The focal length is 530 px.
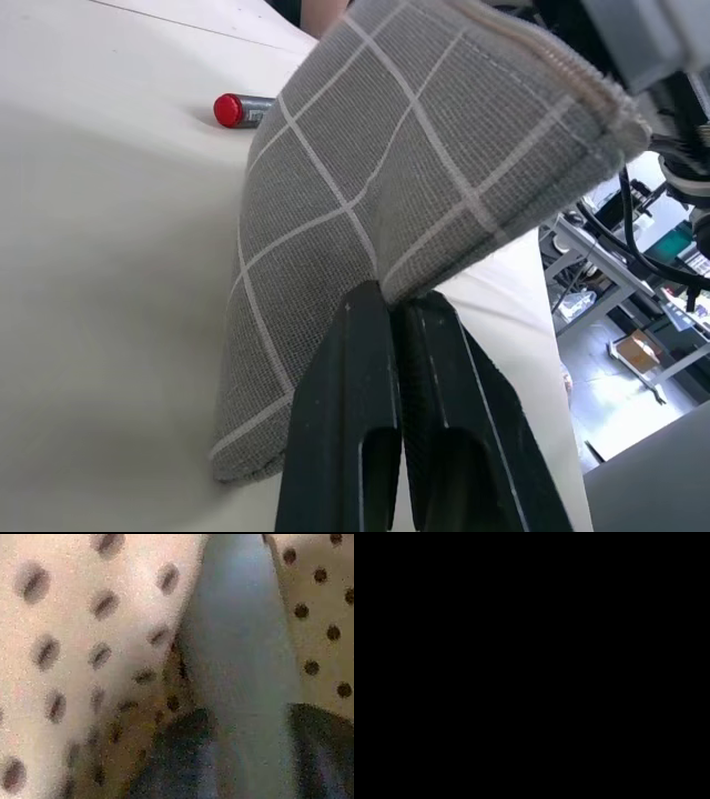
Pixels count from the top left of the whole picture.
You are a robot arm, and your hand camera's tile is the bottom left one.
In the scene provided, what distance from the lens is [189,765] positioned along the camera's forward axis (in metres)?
0.074

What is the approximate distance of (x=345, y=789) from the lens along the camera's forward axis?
0.070 meters

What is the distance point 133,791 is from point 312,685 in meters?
0.058

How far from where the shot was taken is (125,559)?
2.81 inches

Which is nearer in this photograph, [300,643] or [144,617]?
[144,617]

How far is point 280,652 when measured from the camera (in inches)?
4.00

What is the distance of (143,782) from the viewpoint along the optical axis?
0.072 m

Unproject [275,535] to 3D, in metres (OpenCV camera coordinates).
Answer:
(0.022, -0.029, 0.117)

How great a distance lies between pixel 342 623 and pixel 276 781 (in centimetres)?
3.9

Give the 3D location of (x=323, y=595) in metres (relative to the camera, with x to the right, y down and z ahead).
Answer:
(0.033, -0.016, 0.114)

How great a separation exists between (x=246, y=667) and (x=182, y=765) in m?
0.033

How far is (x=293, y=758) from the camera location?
0.091 metres

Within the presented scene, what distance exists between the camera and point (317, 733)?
0.082 m

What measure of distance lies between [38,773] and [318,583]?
0.073m

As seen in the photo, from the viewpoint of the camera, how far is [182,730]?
0.264 ft

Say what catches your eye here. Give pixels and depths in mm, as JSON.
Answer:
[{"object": "pale mint green marker", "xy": [236, 628], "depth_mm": 103}]
